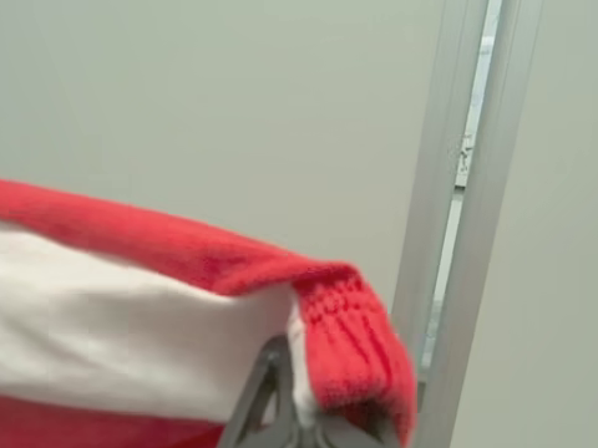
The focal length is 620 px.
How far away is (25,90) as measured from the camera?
66.9 cm

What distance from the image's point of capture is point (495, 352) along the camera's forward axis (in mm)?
560

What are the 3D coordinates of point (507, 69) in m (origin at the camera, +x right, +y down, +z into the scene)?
(0.183, -0.134, 0.561)

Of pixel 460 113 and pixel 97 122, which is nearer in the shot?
pixel 460 113

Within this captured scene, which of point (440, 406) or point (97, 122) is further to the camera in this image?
point (97, 122)

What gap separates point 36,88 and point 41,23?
67 mm

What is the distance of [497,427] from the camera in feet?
1.829

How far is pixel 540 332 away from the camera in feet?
1.805

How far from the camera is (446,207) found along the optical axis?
0.572m

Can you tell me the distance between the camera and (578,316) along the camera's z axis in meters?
0.543

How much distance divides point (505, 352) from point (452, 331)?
0.050m

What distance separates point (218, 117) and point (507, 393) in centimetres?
38.2

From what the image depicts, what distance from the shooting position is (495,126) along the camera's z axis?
56.3 cm

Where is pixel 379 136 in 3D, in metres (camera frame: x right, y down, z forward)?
(0.074, -0.079, 0.584)

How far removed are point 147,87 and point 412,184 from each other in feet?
0.928

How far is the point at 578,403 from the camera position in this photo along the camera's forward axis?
1.773 feet

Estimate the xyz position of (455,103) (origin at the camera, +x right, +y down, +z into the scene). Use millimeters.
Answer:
(140, -106, 571)

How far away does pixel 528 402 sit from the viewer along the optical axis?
1.809 ft

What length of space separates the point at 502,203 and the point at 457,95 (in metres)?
0.105

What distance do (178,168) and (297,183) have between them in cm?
12.4
